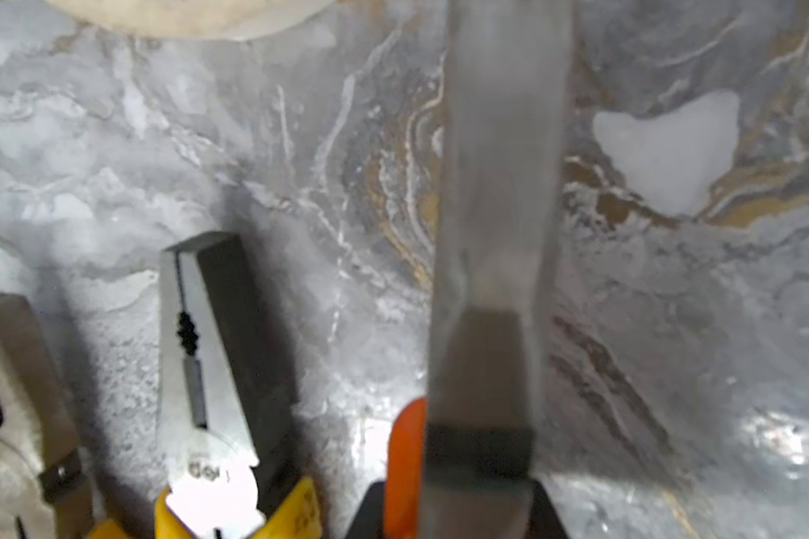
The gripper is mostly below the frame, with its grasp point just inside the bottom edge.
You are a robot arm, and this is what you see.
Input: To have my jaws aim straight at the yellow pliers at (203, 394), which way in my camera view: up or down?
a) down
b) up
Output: b) up
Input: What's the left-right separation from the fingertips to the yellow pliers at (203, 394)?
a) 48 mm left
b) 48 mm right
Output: a) 48 mm left
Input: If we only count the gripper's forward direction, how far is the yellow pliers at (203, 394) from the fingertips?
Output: 11 mm
